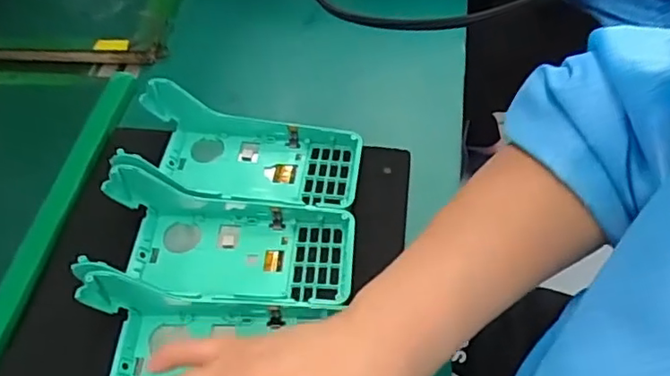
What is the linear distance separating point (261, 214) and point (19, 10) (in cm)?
50.0

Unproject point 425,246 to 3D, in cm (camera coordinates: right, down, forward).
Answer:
(4.9, 3.2, 31.8)

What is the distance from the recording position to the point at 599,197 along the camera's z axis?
304 mm

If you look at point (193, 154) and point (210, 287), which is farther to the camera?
point (193, 154)

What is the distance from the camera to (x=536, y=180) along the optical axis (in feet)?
1.013

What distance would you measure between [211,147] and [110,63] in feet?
0.540

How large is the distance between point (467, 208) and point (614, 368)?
10.7 centimetres

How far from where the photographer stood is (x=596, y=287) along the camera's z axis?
0.873ft

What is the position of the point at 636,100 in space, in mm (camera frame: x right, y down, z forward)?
(144, -42, 280)

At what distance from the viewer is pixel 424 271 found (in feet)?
1.007

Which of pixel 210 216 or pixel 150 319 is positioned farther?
pixel 210 216

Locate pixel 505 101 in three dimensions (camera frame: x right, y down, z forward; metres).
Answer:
(0.245, -0.124, 0.841)

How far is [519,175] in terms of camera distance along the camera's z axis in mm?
316

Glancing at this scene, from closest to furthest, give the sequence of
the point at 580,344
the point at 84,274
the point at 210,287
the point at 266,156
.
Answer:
the point at 580,344 < the point at 84,274 < the point at 210,287 < the point at 266,156

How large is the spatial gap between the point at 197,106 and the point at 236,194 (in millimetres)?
86

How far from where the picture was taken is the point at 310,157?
0.464 m

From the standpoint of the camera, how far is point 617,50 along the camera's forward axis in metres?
0.313

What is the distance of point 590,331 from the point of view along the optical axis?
0.866 feet

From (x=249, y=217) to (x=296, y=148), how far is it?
0.074m

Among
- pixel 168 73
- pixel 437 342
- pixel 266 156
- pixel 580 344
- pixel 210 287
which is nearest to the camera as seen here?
pixel 580 344

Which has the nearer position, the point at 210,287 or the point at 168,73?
the point at 210,287

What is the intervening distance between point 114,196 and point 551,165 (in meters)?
0.289

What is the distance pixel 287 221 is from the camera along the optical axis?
1.389ft
